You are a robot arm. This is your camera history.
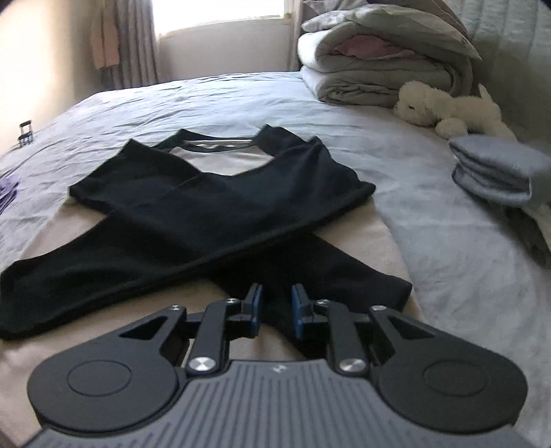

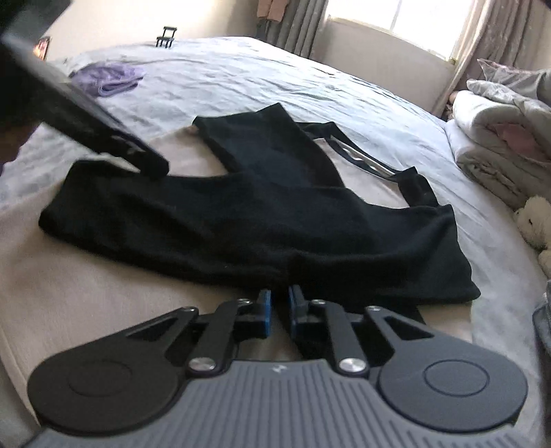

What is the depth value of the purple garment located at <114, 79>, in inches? 14.6
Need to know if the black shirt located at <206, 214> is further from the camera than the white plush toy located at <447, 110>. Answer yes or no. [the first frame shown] No
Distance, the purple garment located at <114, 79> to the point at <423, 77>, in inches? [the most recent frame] 93.7
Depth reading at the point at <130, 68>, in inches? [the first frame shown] 73.5
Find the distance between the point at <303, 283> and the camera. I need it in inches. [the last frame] 6.4
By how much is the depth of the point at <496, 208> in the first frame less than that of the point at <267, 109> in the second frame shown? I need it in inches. 4.3
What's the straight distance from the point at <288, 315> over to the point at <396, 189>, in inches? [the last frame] 10.0
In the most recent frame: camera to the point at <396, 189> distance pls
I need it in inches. 12.5
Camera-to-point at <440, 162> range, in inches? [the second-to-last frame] 13.3
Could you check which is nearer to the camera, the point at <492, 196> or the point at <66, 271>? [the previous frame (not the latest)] point at <66, 271>
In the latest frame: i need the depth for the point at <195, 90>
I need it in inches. 16.9
